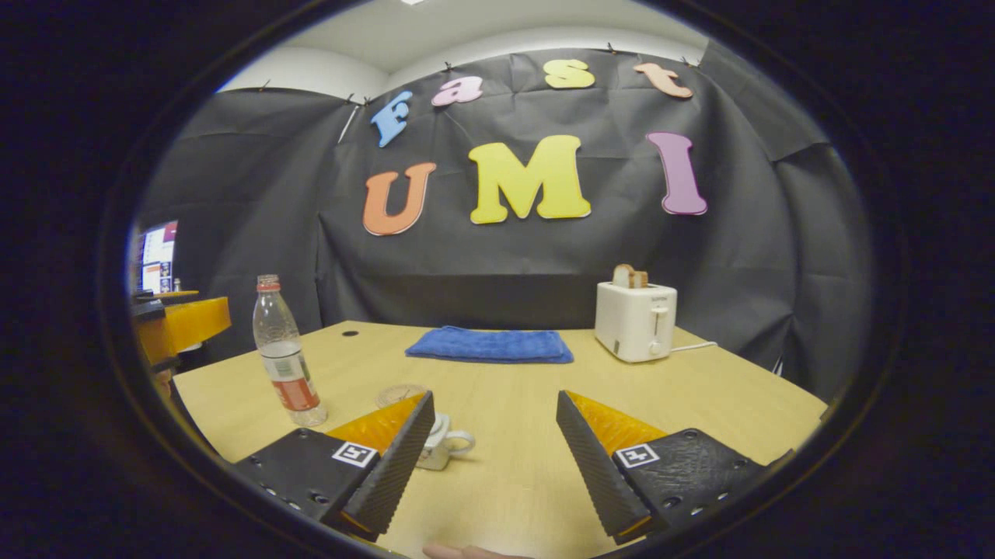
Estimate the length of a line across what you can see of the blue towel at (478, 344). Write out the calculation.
Physical size ≈ 33.8 cm
Edge pixels: (417, 342), (568, 349)
Size in pixels = sqrt((568 - 417)^2 + (349 - 342)^2) = 151 px
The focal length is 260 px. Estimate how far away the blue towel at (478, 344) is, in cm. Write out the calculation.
Distance from the camera = focal length * physical size / size in pixels = 260 * 33.8 / 151 = 58.2 cm
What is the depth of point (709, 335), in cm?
53.3
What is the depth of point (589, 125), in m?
0.540
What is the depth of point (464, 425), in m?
0.283
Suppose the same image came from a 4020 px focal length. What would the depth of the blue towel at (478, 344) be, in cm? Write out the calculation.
Distance from the camera = focal length * physical size / size in pixels = 4020 * 33.8 / 151 = 899.8 cm
